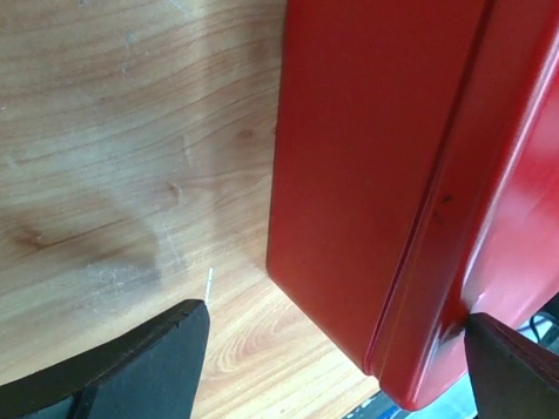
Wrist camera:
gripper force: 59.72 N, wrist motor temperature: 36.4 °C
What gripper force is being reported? 59.72 N
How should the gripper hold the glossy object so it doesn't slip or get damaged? Grip it squarely on opposite sides with gentle, steady pressure, since its smooth surface may be slippery.
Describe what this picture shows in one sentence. A shiny red box-like object with rounded edges sits by a light wooden surface, with two dark gripper fingers at the bottom of the view.
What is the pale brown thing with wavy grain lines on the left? A wooden surface, perhaps a tabletop
What is the Euclidean distance from the gripper fingertips to the red box located at (534, 141)? Close to 0.076 m.
